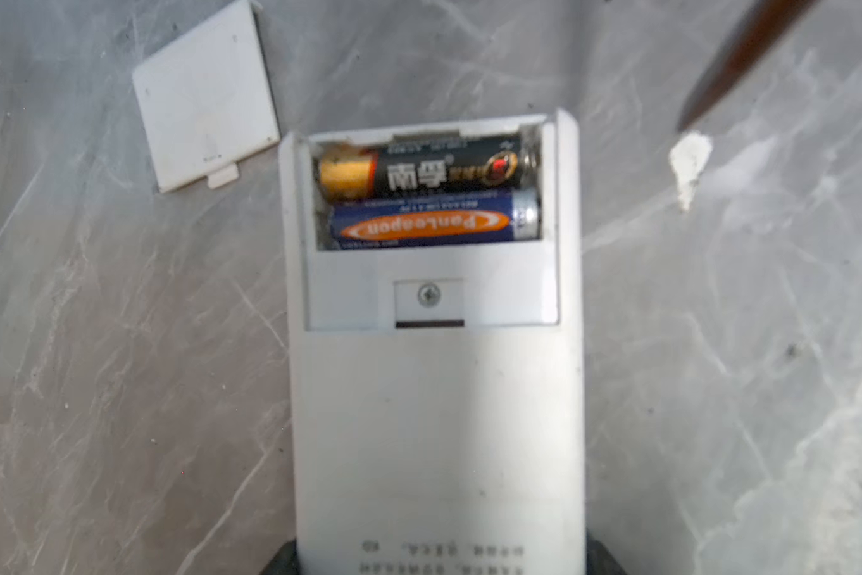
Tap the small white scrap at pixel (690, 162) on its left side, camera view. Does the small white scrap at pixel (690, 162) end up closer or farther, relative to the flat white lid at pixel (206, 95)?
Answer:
Farther
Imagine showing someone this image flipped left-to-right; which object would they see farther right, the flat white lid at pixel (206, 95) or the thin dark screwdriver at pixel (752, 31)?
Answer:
The flat white lid
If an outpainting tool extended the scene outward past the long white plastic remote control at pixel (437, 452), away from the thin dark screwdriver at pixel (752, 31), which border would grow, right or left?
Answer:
Left
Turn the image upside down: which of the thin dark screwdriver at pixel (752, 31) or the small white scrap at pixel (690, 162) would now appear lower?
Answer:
The thin dark screwdriver
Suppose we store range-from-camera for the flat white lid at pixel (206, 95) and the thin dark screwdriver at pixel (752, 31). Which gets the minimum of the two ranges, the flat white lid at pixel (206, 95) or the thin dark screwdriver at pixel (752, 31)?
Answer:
The thin dark screwdriver
